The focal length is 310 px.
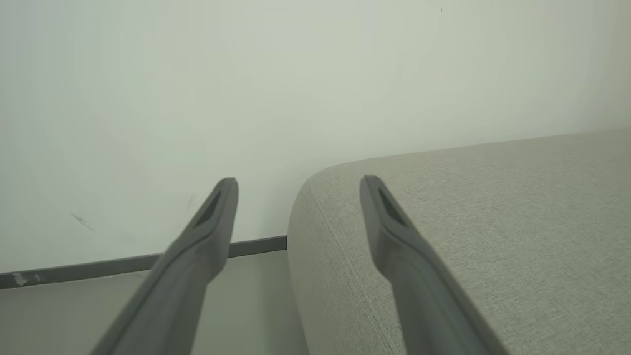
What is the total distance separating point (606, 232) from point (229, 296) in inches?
27.30

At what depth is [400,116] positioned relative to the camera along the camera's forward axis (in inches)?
30.45

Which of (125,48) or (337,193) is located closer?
(337,193)

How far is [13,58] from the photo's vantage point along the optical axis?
53.8cm

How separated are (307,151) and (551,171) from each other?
46.9 cm

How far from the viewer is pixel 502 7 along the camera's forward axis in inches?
27.79

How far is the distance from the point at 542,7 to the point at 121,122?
951 millimetres

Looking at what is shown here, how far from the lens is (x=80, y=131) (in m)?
0.621

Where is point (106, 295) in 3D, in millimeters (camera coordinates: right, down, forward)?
(-534, 301, 713)

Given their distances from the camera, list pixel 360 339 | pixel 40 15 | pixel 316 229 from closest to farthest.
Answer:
pixel 360 339 < pixel 316 229 < pixel 40 15

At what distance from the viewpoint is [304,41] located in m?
0.649

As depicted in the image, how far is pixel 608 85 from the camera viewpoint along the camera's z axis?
2.822 ft

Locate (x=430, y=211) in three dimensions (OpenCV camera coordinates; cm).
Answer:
(14.0, 4.1, 38.9)

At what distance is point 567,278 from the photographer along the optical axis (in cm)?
28.4

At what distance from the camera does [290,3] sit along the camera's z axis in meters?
0.614

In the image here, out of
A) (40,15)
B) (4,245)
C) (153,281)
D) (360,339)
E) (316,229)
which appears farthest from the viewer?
(4,245)

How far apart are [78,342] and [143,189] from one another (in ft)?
1.213

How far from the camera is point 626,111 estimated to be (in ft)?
2.992

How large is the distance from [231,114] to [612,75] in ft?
3.185

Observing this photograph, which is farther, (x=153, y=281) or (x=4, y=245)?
(x=4, y=245)

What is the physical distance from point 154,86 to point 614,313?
749 mm

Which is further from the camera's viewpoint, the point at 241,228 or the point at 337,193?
the point at 241,228

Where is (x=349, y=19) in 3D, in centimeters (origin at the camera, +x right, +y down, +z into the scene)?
(6.7, -31.8, 64.9)
